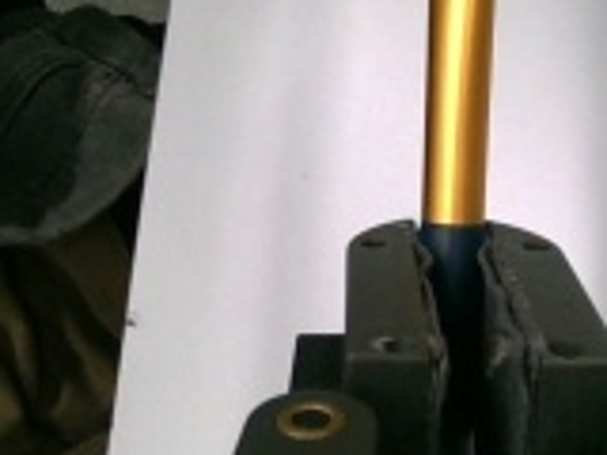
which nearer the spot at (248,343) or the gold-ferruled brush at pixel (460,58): the gold-ferruled brush at pixel (460,58)
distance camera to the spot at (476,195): 92 millimetres
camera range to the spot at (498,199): 202 millimetres
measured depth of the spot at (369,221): 207 millimetres
